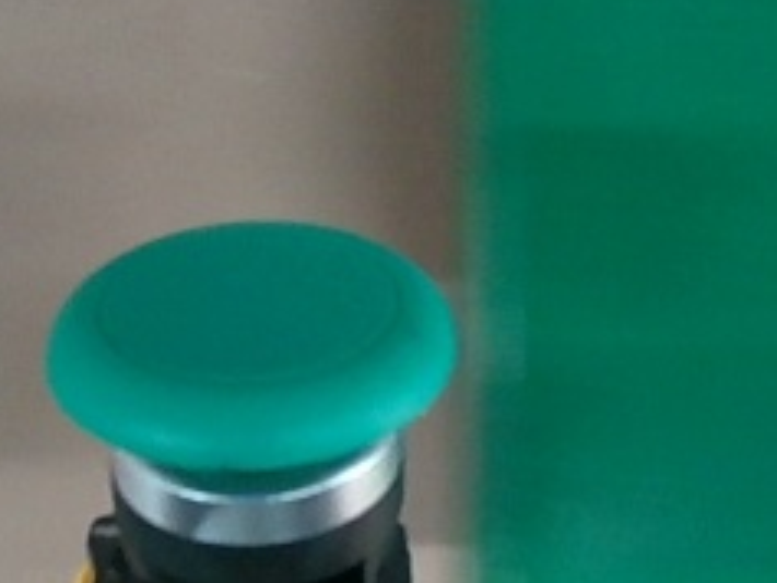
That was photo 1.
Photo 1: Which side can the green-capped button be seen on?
Left

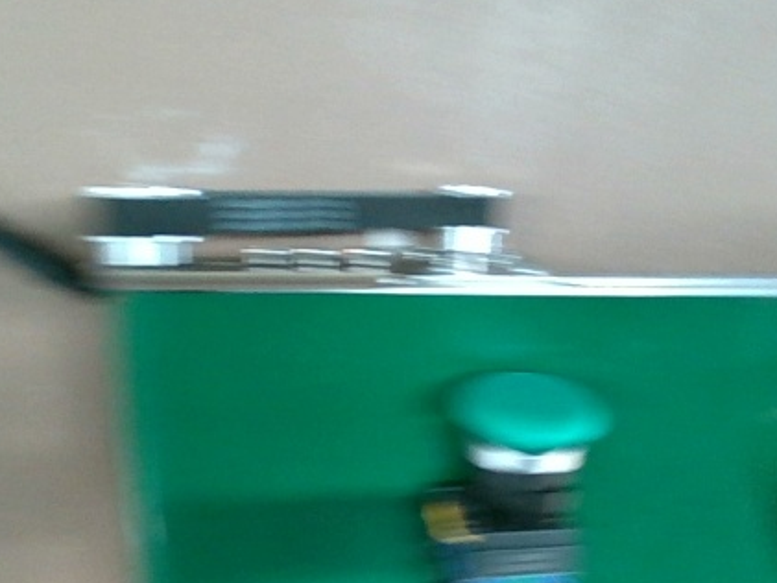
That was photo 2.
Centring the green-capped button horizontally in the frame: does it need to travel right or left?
Left

